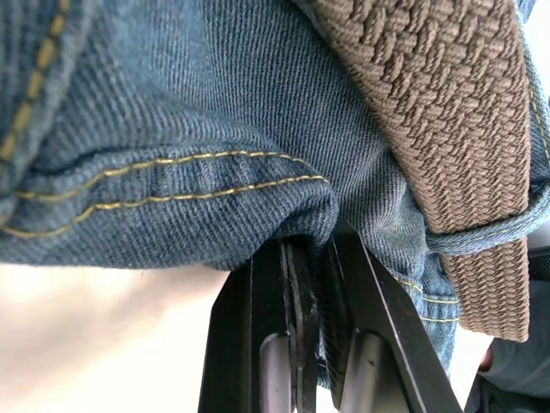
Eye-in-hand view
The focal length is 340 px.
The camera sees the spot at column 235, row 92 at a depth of 8 centimetres.
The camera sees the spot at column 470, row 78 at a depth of 7 centimetres.
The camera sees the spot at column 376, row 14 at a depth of 6 centimetres.
